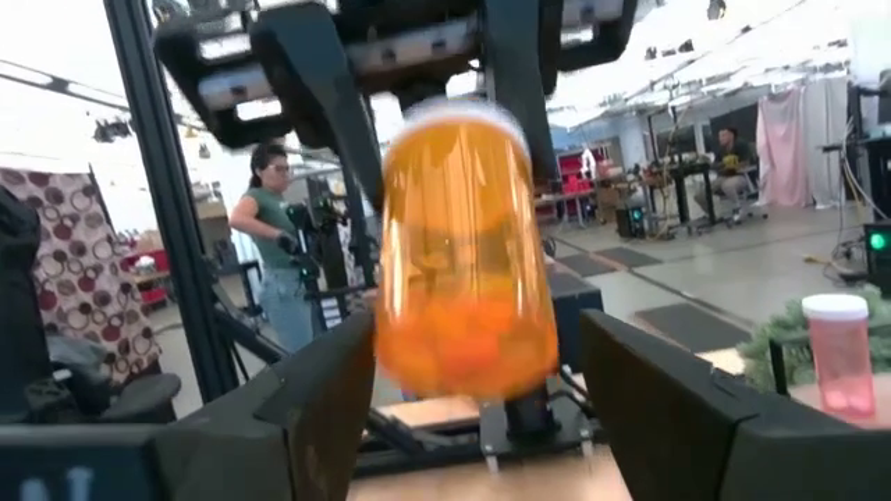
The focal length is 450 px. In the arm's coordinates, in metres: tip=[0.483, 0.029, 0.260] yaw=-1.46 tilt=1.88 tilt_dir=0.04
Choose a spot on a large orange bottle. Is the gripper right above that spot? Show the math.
Large orange bottle: at (465, 341)
Going straight down, the gripper lands at: (488, 323)
Error right in the picture ≈ -0.006 m
Error up in the picture ≈ -0.018 m
Picture right, in the arm's axes = (cos(yaw), sin(yaw)) = (cos(-1.46), sin(-1.46)) = (0.111, -0.994)
Picture up, in the arm's axes = (-sin(yaw), cos(yaw)) = (0.994, 0.111)
Move = error right × picture right + error up × picture up = -0.006 × (0.111, -0.994) + (-0.018) × (0.994, 0.111) = (-0.019, 0.004) m
Target = tip + move = (0.483, 0.029) + (-0.019, 0.004) = (0.464, 0.033) m
Length of the move = √((-0.019)² + 0.004²) = 0.019 m
Lined up (within 0.02 m)? 0.019 < 0.02, so yes
